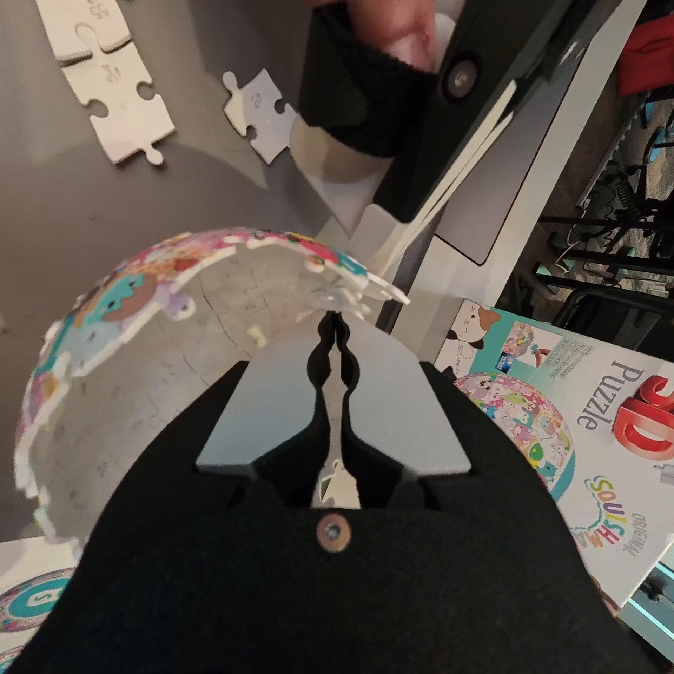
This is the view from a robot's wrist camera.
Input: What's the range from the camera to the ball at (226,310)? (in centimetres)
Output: 13.5 cm
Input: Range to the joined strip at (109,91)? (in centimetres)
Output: 10.2 cm
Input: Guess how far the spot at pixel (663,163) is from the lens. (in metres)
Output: 2.484 m
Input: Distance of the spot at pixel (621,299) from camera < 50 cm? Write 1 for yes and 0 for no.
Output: 0
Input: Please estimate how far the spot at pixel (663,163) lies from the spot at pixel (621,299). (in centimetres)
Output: 261.6 cm
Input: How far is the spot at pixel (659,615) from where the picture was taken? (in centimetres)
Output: 102.3 cm
